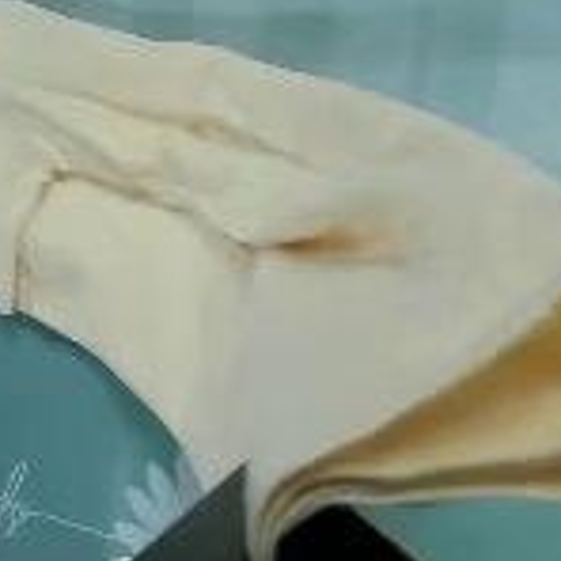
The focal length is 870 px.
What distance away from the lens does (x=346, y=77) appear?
0.399 m

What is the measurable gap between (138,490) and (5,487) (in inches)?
3.73

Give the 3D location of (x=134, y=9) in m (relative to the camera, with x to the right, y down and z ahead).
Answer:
(-0.076, -0.140, 0.456)

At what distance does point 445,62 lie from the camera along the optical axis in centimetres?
37.8

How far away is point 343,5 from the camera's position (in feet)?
1.318

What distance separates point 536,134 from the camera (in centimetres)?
36.0

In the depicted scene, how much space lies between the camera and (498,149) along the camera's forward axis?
0.363 m

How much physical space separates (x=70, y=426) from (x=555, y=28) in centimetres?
31.3

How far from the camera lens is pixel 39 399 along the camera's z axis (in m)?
0.485

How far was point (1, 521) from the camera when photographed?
496mm

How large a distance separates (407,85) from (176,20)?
13.1cm

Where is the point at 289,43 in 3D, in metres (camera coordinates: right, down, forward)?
(0.004, -0.111, 0.414)

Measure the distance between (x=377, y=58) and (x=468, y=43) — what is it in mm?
41

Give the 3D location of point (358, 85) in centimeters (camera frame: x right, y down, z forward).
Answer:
(3.5, -8.8, 39.5)

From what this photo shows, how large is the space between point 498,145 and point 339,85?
0.076 m

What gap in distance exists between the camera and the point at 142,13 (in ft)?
1.489

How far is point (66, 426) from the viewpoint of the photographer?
47.7cm
